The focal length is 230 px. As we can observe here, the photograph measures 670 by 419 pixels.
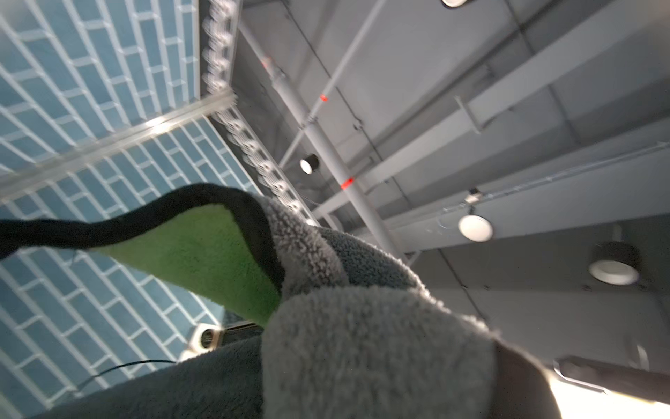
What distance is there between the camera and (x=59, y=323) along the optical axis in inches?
20.67

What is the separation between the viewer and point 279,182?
80.7 cm

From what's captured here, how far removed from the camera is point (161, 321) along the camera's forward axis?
2.001ft

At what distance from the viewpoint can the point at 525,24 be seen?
1.352 m

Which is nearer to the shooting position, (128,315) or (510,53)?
(128,315)

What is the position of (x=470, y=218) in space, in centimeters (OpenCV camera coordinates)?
(119.2, -4.5, 195.2)

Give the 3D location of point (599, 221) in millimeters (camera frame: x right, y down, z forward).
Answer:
(1623, -20, 1395)

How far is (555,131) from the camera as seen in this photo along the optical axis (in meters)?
1.511

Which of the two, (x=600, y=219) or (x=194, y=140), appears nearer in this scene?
(x=194, y=140)

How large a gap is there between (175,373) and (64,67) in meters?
0.620

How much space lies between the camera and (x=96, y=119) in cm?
54.3

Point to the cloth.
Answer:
[363, 344]

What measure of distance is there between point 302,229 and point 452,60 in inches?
82.36

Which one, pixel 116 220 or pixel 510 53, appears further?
pixel 510 53

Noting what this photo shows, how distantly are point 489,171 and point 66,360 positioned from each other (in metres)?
2.447

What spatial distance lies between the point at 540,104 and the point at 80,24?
211.1 cm

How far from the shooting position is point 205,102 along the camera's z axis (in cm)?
73.0

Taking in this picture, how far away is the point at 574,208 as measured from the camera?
1.446 meters
